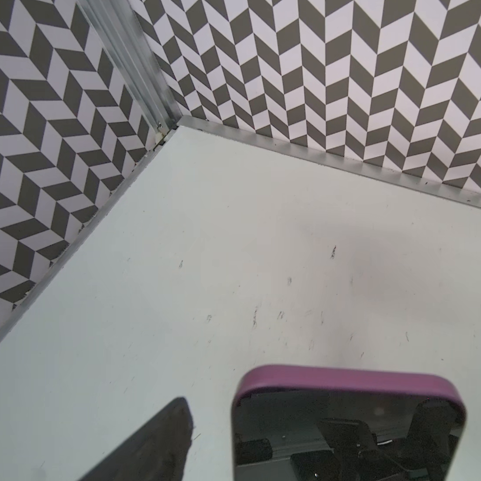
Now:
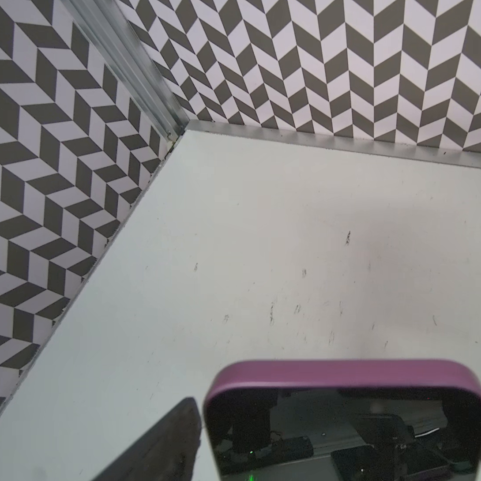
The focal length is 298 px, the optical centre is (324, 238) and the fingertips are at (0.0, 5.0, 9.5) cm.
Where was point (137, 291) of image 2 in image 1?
[116, 282]
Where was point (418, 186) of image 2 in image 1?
[400, 211]
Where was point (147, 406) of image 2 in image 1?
[121, 401]
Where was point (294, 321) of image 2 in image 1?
[277, 327]
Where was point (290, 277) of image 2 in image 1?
[275, 284]
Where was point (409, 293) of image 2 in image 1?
[386, 309]
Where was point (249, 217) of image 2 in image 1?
[238, 221]
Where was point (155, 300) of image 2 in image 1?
[135, 293]
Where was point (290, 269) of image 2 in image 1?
[275, 276]
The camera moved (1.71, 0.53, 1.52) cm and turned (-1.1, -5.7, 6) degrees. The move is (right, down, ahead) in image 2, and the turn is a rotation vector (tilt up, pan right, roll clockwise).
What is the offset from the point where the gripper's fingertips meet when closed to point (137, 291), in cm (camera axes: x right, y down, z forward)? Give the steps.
In image 1: (116, 282)
Lens distortion: small
With the camera's turn undone = (116, 282) rotated by (1.1, 5.7, -6) degrees = (163, 292)
Disparity in x = 163 - 137 = 26 px
Pixels from centre = 163 - 324 = -161 px
Depth = (focal length * move right - pixels from centre * move ahead) / disparity = (298 * 1.71 - (-161) * 1.52) / 26 = (509.58 - (-244.72)) / 26 = 754.3 / 26 = 29.0 cm
Right of the camera ≈ -18.4 cm
Down from the camera ≈ 4.9 cm
From the fingertips = (right, down, depth) - fingertips = (-18.4, 4.9, 29.0) - (0.0, 5.0, 9.5) = (-18.4, -0.1, 19.5) cm
Would the fingertips close on that exact spot? no
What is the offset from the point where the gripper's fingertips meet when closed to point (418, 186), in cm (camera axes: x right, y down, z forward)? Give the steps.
In image 1: (400, 211)
Lens distortion: small, but non-square pixels can throw off triangulation
Depth ≈ 31.3 cm
Right of the camera ≈ 9.8 cm
Down from the camera ≈ -5.2 cm
From the fingertips = (right, down, depth) - fingertips = (9.8, -5.2, 31.3) - (0.0, 5.0, 9.5) = (9.8, -10.2, 21.8) cm
Would the fingertips close on that exact spot? no
